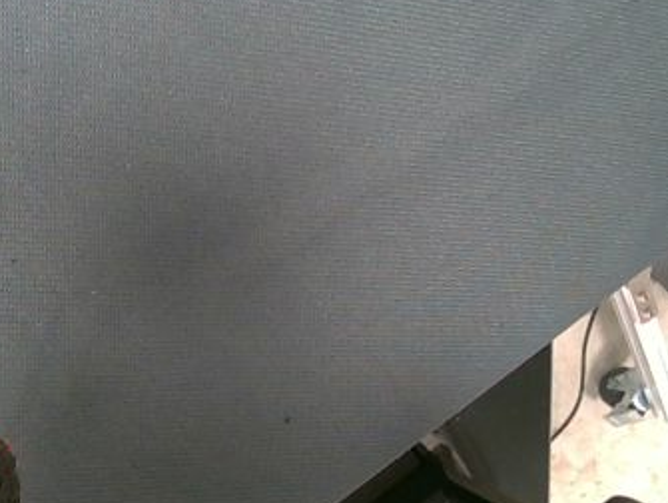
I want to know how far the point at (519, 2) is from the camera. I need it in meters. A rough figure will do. 0.19
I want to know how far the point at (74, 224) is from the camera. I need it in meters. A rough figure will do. 0.15
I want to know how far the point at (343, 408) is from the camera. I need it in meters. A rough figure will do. 0.18
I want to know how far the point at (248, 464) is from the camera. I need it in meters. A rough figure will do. 0.18
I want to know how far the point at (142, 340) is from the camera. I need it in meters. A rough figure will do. 0.16
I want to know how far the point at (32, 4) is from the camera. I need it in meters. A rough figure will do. 0.15
